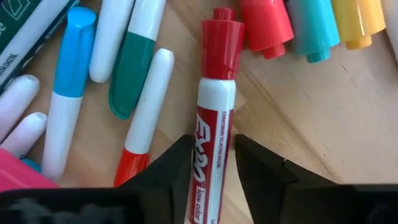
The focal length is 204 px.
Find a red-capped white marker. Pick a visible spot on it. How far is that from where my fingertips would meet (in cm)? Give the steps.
Where the fingertips would meet: at (218, 145), depth ≈ 10.9 cm
Red-capped white marker: at (214, 112), depth ≈ 8.6 cm
Forward = object depth - fingertip depth = 8.6 - 10.9 = -2.3 cm
Right of the fingertips ≈ -0.4 cm
Down from the fingertips ≈ -1.8 cm
Total distance = √(forward² + right² + down²) = √((-2.3)² + (-0.4)² + (-1.8)²) = 2.9 cm
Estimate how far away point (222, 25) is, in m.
0.076
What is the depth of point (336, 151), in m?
0.113
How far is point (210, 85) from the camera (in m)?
0.083
